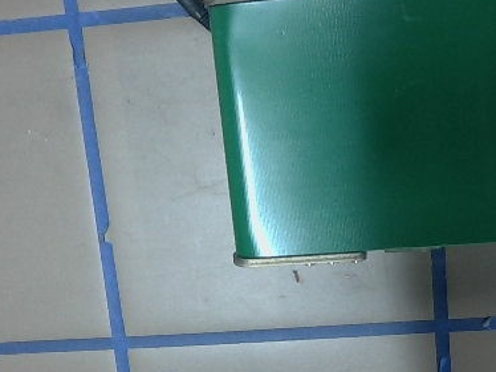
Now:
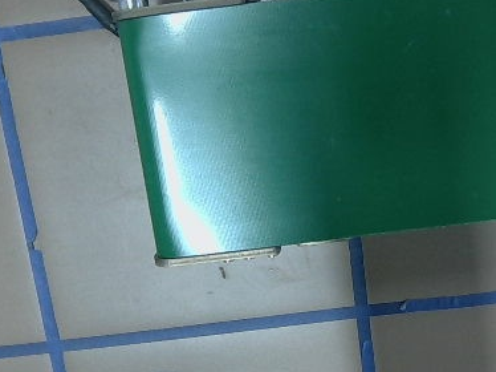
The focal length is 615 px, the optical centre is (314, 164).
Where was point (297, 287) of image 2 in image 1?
[373, 296]
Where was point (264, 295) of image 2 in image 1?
[338, 302]
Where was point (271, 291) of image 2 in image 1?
[345, 299]
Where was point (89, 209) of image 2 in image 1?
[163, 203]
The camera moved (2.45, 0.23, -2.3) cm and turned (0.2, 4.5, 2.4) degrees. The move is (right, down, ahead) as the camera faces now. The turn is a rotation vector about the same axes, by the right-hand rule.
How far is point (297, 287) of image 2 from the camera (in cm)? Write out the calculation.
Match in image 1: (373, 296)
Lens distortion: small
With the camera's turn undone = (373, 296) rotated by (-0.2, -4.5, -2.4) degrees = (330, 296)
Disparity in x = 330 − 297 = 33 px
Pixels from centre = 330 − 314 = 16 px
Depth = (focal length × move right − pixels from centre × move ahead) ÷ disparity = (615 × 2.45 − 16 × (-2.3)) ÷ 33 = (1506.75 − (-36.8)) ÷ 33 = 1543.55 ÷ 33 = 46.8 cm
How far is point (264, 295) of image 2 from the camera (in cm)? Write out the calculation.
Match in image 1: (338, 302)
Lens distortion: small
With the camera's turn undone = (338, 302) rotated by (-0.2, -4.5, -2.4) degrees = (295, 304)
Disparity in x = 295 − 264 = 31 px
Pixels from centre = 295 − 314 = -19 px
Depth = (focal length × move right − pixels from centre × move ahead) ÷ disparity = (615 × 2.45 − (-19) × (-2.3)) ÷ 31 = (1506.75 − 43.7) ÷ 31 = 1463.05 ÷ 31 = 47.2 cm
